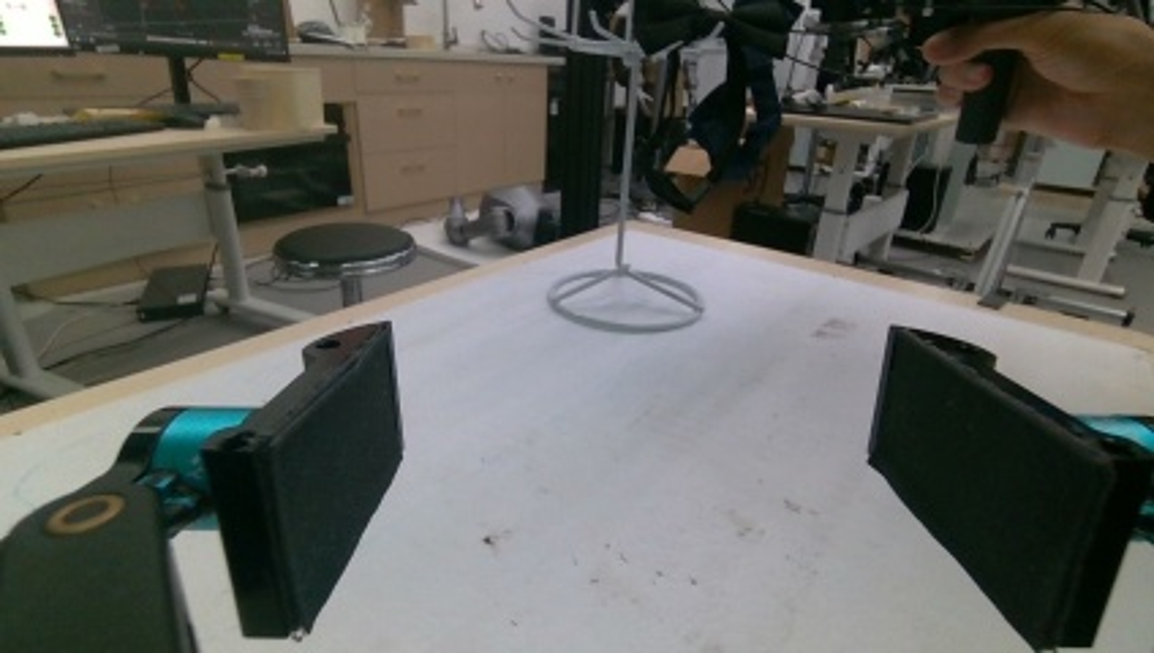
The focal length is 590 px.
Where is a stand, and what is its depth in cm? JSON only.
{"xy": [619, 47], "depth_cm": 43.5}
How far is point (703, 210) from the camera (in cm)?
234.3
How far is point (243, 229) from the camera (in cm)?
249.4
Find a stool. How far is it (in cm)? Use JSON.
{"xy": [341, 251], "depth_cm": 132.3}
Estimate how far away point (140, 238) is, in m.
1.665
